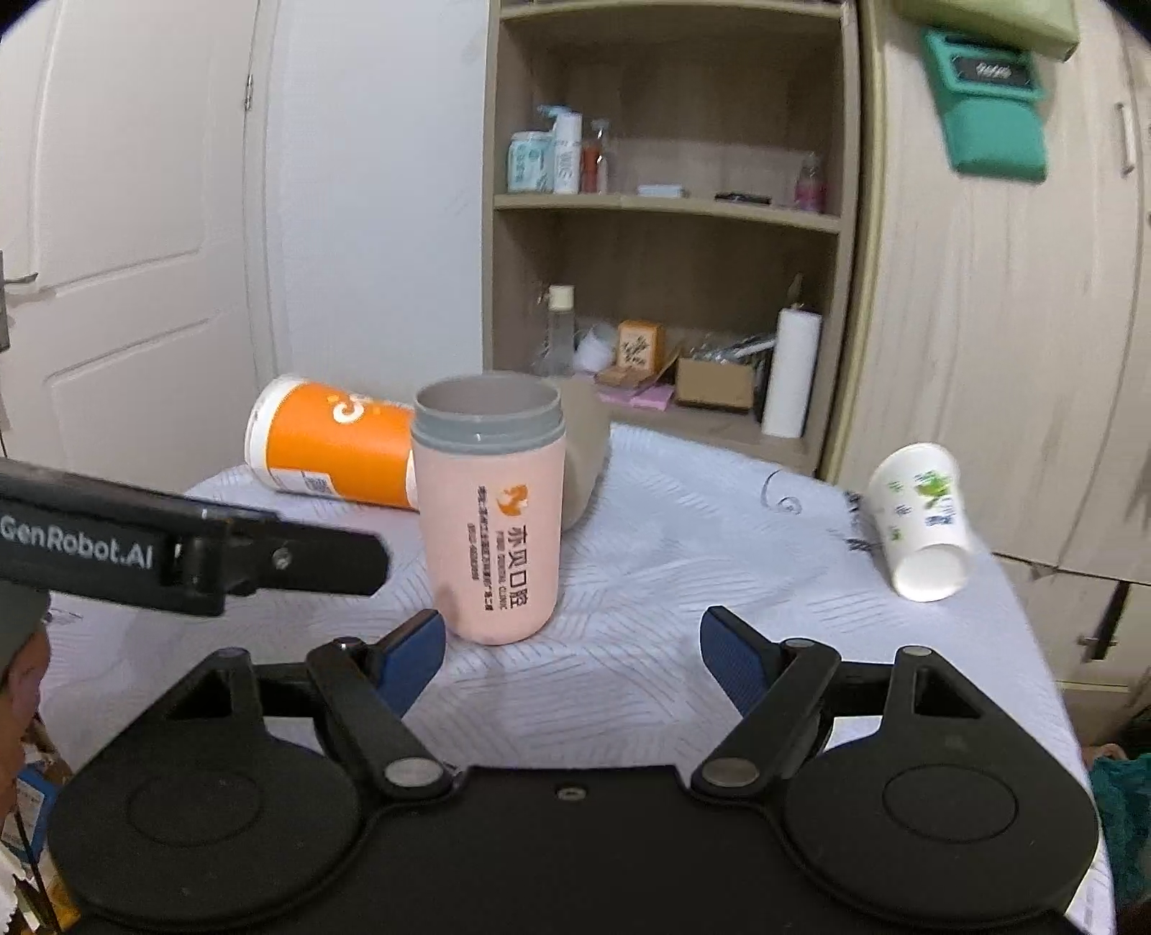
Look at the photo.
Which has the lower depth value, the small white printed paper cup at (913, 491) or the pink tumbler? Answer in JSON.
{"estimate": "pink tumbler"}
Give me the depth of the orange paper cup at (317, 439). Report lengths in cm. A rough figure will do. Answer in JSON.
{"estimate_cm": 32}
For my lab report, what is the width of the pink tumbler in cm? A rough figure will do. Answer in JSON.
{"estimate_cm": 6}
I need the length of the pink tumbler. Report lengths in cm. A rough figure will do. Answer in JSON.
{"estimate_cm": 12}
